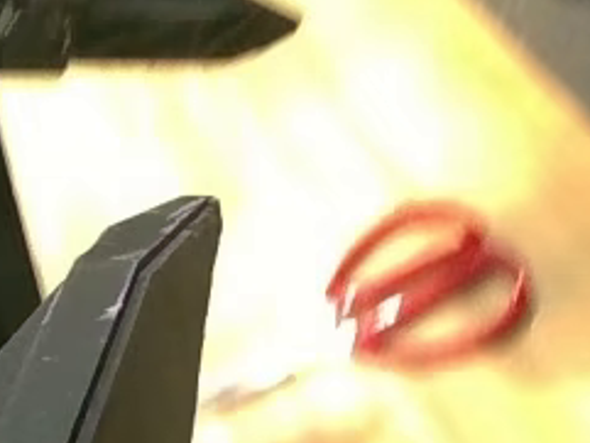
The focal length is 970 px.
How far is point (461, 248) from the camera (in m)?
0.465
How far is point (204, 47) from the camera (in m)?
0.322
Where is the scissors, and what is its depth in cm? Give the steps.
Position in the image: (380, 304)
Endpoints: (347, 325), (503, 247)
Apparent size = sqrt((503 - 347)**2 + (325 - 247)**2) = 174 px
Real size ~ 8.2 cm
Distance from the camera = focal length * real size / apparent size = 970 * 8.2 / 174 = 45.7 cm
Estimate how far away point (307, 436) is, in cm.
40.2
